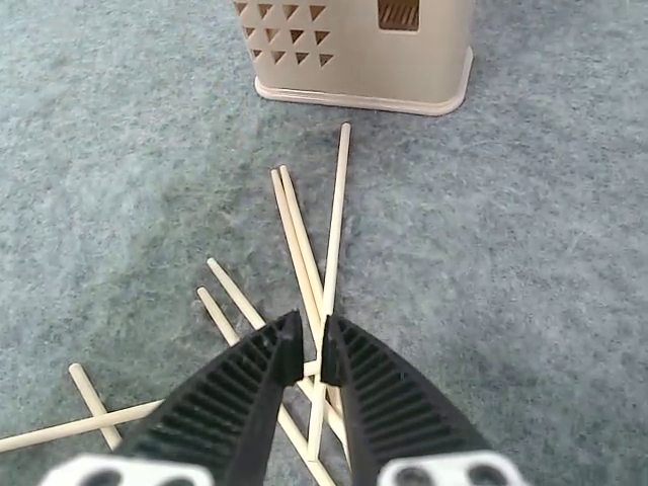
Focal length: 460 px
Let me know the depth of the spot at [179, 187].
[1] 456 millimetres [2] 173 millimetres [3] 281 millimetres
[3] 281 millimetres
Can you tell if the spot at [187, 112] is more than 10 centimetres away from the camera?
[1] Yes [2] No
[1] Yes
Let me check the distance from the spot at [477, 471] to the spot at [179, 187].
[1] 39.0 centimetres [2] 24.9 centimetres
[2] 24.9 centimetres
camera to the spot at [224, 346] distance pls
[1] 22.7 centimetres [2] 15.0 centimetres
[1] 22.7 centimetres
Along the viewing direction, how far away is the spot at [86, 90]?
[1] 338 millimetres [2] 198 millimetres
[1] 338 millimetres
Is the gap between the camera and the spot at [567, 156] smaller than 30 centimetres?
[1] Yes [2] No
[1] Yes
